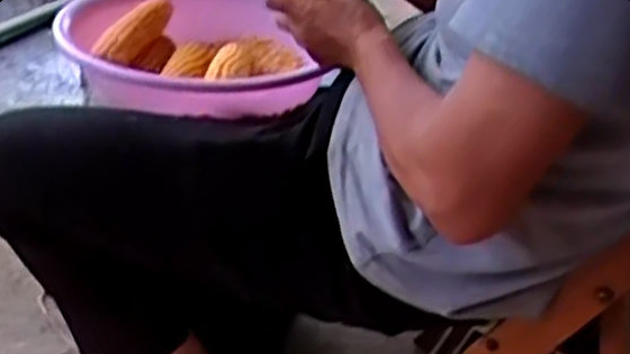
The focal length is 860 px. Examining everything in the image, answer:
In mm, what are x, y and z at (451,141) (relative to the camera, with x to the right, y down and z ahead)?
(95, -25, 597)

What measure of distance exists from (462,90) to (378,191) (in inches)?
6.65

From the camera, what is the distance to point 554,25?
0.547 meters

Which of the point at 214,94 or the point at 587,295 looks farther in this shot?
the point at 214,94

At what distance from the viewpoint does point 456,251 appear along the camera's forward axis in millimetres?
701

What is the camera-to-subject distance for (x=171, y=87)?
37.09 inches

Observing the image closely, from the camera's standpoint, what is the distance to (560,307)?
0.747 meters

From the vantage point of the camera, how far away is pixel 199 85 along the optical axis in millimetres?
924

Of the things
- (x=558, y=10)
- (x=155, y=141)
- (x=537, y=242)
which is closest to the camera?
(x=558, y=10)

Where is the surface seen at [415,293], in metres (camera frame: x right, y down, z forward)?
(0.086, 0.099, 0.737)

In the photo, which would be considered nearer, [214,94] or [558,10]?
[558,10]

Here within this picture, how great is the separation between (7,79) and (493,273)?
152.2 centimetres

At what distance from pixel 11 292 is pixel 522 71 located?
955 mm

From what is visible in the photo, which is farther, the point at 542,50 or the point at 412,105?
the point at 412,105

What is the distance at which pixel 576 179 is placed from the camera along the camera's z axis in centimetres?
71.3

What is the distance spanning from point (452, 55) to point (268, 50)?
43.9 centimetres

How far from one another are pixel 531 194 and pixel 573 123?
70mm

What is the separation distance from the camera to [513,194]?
63.4 cm

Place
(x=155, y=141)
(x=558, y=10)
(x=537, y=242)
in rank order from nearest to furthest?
(x=558, y=10) → (x=537, y=242) → (x=155, y=141)

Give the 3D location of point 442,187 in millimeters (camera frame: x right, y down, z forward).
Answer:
(90, 7, 607)

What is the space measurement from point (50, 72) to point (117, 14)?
99.3 centimetres

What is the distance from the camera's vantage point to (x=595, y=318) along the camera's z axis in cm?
73.9

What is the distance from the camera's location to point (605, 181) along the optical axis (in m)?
0.695
